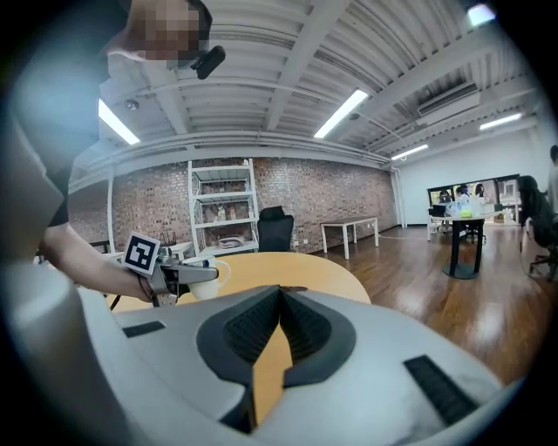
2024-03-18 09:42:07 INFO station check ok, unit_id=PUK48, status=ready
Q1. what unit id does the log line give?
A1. PUK48

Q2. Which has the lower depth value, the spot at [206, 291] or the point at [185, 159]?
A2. the spot at [206, 291]

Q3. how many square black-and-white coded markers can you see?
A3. just one

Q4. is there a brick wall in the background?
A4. yes, there is

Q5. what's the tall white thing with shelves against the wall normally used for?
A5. it's used for storing things and keeping them off the floor.

